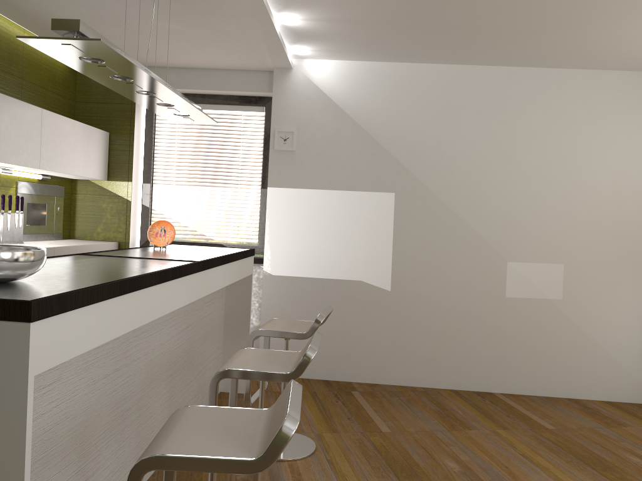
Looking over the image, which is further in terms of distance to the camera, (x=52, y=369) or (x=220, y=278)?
(x=220, y=278)

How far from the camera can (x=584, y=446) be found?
11.9 feet

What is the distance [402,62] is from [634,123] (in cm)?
198

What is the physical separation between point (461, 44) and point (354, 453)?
2984 millimetres

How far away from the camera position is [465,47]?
421 cm

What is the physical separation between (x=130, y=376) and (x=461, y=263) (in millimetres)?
3018

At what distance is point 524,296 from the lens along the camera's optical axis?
15.4 ft

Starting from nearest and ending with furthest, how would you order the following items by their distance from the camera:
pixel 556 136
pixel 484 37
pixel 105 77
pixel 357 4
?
pixel 105 77 → pixel 357 4 → pixel 484 37 → pixel 556 136

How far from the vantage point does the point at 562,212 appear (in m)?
4.64

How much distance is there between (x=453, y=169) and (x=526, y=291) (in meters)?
1.20

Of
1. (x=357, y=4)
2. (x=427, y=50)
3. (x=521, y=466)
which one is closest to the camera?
(x=521, y=466)

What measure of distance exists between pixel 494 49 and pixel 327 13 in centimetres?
139

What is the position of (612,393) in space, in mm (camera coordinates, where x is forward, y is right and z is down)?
(4664, 2443, 1281)

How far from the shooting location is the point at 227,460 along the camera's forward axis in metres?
1.45

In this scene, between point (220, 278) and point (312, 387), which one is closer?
point (220, 278)

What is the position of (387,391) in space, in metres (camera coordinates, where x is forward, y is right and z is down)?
(4.60, 0.55, 1.25)

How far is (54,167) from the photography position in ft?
13.6

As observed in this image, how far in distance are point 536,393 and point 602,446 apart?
1.05 meters

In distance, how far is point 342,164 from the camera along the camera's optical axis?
476 cm

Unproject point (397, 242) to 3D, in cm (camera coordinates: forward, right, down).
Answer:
(475, 65, 2)

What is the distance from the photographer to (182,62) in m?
4.76

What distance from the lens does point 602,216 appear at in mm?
4624

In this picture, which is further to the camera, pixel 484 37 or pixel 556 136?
pixel 556 136
